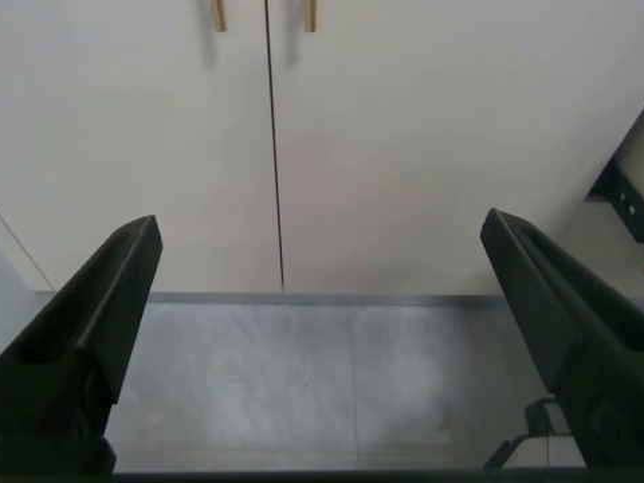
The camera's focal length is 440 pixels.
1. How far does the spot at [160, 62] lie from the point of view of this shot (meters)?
0.438 meters
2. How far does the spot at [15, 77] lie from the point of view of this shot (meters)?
0.437 meters
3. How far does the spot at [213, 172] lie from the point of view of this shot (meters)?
0.554 meters
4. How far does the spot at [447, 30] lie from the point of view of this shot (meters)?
0.432 meters
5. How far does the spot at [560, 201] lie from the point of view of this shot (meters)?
0.623 meters
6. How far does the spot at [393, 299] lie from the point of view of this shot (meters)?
0.892 meters
